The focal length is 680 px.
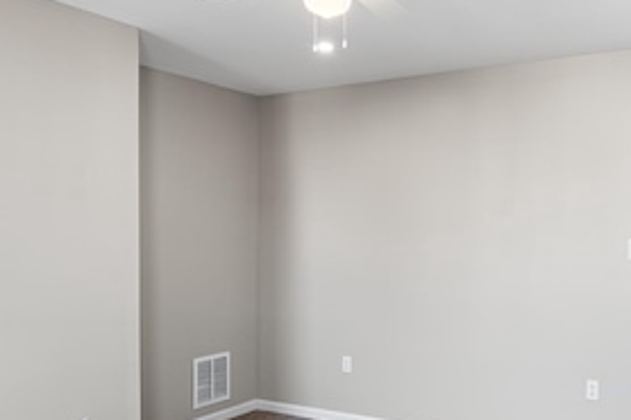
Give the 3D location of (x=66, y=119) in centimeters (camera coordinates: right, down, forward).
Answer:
(-116, -42, 349)

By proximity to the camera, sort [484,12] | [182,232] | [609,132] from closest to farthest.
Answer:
1. [484,12]
2. [609,132]
3. [182,232]

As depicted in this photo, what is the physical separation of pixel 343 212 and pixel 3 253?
96.8 inches

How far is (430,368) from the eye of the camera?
460cm

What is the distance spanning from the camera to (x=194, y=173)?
16.6ft

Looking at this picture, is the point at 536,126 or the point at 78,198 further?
the point at 536,126

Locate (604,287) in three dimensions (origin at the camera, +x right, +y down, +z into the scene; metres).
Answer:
(1.76, 0.47, 3.90)

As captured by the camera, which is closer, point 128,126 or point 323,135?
point 128,126

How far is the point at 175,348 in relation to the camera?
4872mm

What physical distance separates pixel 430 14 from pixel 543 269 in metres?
1.76

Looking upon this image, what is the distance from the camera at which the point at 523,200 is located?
4.25 m

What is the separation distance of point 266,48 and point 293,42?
0.23m

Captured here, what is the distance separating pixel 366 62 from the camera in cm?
440

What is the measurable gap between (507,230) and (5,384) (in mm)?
2920

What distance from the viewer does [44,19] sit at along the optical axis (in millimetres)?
3433

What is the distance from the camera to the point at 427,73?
4.67 metres

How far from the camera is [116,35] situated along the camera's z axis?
12.3ft

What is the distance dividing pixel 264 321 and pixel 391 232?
1368 millimetres

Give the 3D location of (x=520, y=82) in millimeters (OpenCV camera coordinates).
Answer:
(1333, -813, 4292)

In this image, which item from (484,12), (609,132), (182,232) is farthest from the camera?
(182,232)

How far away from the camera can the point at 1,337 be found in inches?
126

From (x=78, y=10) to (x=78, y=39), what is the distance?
14 centimetres
